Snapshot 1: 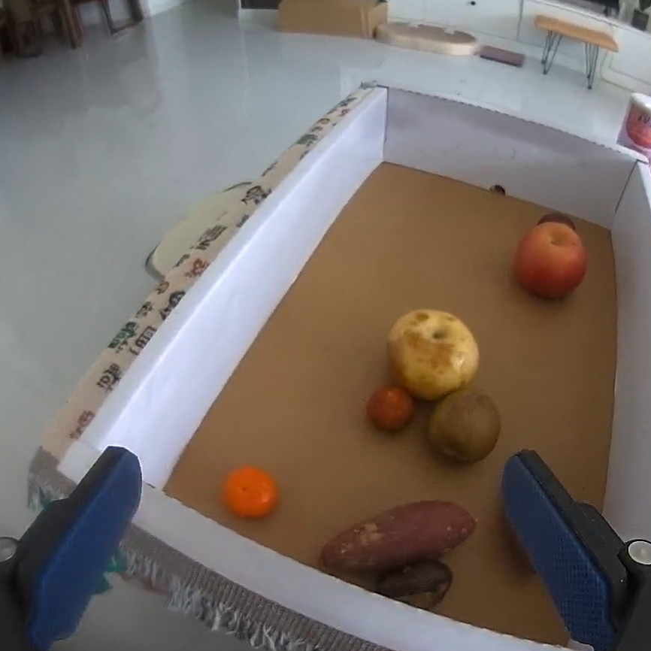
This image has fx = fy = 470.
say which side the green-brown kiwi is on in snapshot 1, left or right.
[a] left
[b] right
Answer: [b] right
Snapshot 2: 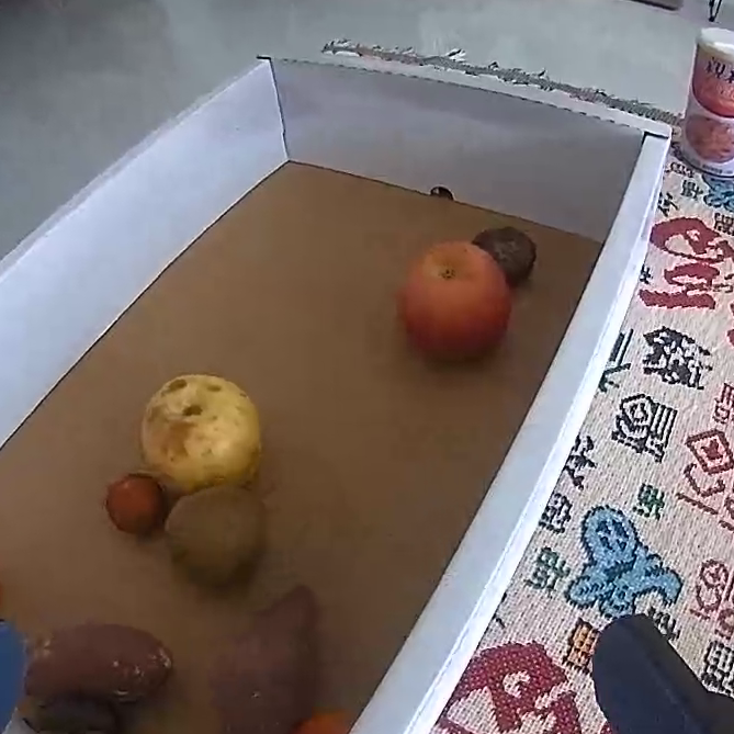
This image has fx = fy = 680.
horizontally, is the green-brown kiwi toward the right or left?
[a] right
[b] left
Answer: [b] left
